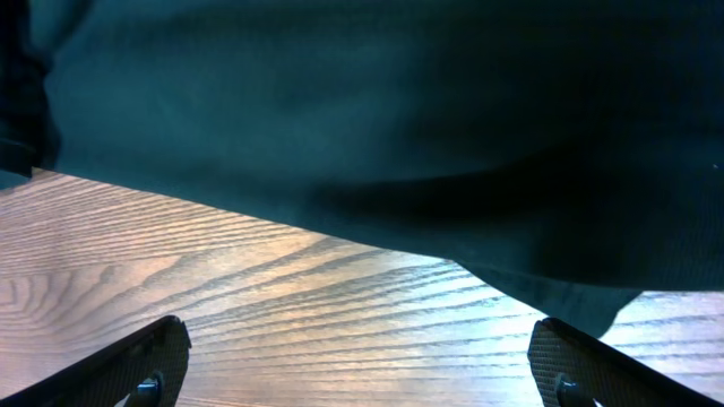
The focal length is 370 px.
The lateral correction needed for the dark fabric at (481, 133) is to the right.
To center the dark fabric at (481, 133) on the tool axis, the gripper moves 4 centimetres right and 4 centimetres up.
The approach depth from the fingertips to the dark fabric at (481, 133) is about 5 centimetres.
